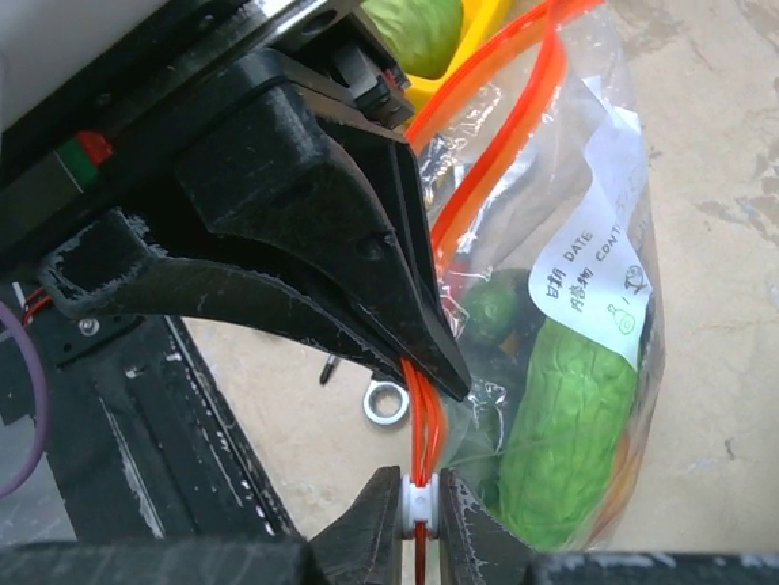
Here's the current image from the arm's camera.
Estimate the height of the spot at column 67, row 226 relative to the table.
Its height is 31.0 centimeters.
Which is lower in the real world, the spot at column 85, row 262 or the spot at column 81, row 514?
It's the spot at column 81, row 514.
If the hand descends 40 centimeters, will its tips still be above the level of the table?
nope
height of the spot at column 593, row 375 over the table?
It's 16.8 centimeters up.
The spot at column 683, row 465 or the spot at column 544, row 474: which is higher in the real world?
It's the spot at column 544, row 474.
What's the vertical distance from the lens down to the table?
It's 38.4 centimeters up.
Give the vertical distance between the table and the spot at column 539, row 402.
It's 16.7 centimeters up.
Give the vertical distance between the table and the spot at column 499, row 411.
It's 16.7 centimeters up.
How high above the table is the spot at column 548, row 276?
It's 18.5 centimeters up.
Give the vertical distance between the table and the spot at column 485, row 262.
Its height is 19.3 centimeters.
